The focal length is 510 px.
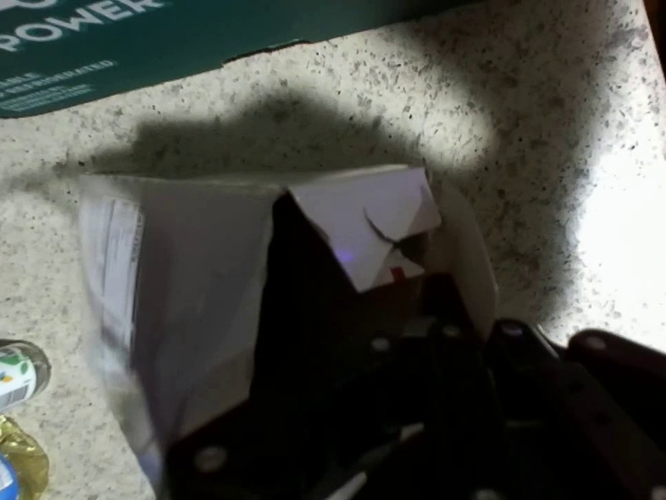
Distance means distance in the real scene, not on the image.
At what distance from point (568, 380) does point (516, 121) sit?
249 millimetres

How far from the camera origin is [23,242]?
0.410 metres

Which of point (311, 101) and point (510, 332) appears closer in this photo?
point (510, 332)

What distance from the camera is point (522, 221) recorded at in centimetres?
31.7

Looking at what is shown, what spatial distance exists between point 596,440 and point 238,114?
1.051ft

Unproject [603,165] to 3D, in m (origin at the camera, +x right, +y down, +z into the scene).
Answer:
(0.165, -0.051, 0.303)

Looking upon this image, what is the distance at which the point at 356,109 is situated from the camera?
33.5cm

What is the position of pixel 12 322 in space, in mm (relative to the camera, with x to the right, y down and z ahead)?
(-255, 58, 420)

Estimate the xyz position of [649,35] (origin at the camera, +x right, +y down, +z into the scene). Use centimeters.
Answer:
(18.7, -12.7, 29.2)

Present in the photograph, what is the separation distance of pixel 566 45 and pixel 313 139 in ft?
0.549

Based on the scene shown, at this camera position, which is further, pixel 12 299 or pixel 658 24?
pixel 658 24

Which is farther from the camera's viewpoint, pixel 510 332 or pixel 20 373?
pixel 20 373

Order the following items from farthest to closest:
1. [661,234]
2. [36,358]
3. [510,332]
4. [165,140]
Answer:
[36,358] → [165,140] → [661,234] → [510,332]

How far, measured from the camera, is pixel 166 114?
36.9cm

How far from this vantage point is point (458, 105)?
1.049 ft

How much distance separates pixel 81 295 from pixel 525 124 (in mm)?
345

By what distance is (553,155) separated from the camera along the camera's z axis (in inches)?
12.17

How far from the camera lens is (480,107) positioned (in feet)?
1.040

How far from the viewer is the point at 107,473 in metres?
0.407

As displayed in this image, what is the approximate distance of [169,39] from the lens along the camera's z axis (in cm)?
29.0

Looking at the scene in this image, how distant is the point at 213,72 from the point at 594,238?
27.5 cm

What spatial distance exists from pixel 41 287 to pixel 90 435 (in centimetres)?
12.2

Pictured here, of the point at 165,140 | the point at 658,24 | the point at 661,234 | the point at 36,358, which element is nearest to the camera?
the point at 661,234
